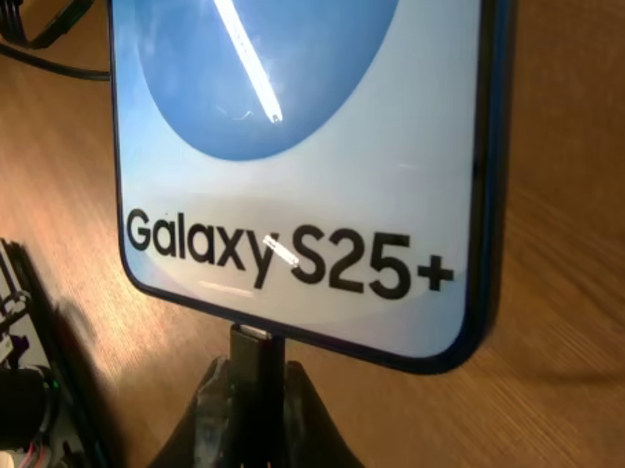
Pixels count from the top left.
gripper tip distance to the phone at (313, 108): 5.9 centimetres
